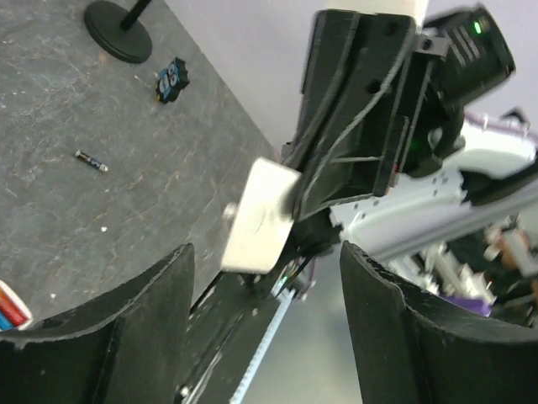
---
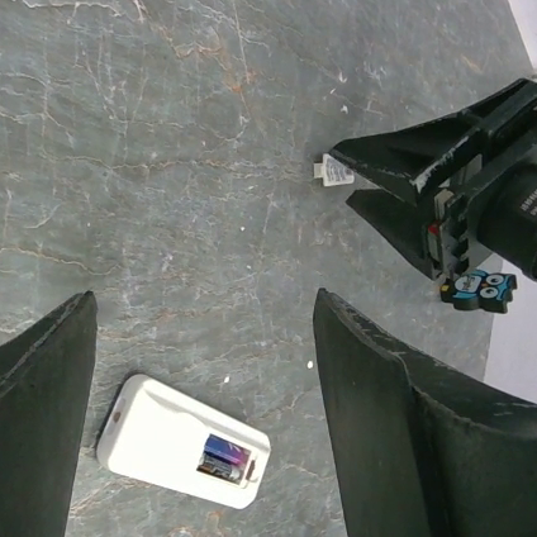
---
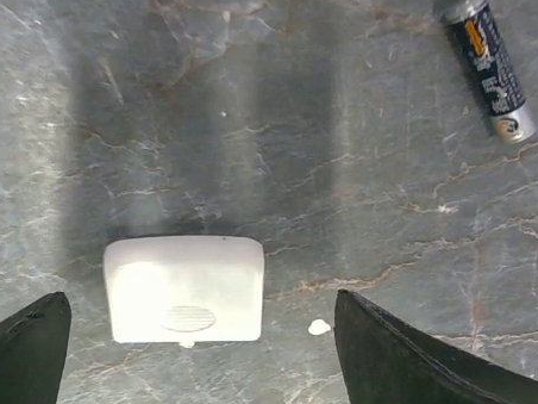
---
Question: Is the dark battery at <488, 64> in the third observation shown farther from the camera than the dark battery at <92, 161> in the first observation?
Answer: no

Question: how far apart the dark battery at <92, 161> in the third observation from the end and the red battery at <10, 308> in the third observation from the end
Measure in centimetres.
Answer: 20.1

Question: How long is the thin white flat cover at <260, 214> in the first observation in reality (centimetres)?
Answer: 5.0

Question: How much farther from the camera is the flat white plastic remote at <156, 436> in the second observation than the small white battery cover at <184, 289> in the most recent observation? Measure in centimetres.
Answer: 12.0

